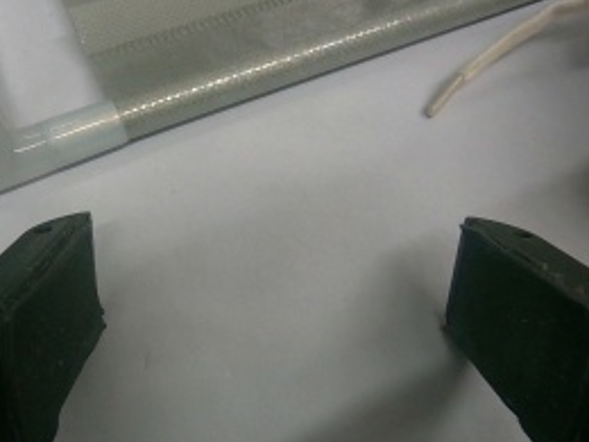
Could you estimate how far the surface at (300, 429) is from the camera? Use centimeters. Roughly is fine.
Approximately 9 cm.
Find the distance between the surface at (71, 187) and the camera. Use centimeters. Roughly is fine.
Around 11 cm.
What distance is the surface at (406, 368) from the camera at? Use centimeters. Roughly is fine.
Looks like 10 cm.
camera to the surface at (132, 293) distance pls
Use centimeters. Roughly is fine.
It's about 10 cm away.
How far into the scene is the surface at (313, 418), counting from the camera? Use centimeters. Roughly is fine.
9 cm.
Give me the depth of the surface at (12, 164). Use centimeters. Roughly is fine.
Close to 10 cm.
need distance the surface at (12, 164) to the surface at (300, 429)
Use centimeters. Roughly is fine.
They're about 8 cm apart.
